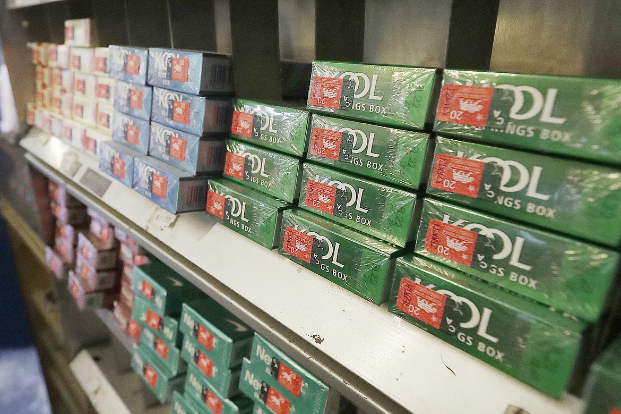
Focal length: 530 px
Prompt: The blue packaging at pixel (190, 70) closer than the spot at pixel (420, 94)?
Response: No

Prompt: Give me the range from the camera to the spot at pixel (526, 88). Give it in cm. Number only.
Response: 23.7

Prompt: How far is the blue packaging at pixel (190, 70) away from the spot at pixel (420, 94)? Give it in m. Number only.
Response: 0.183

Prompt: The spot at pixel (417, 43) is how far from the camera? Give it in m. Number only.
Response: 0.374

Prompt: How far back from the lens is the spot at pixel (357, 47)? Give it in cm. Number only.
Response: 39.7

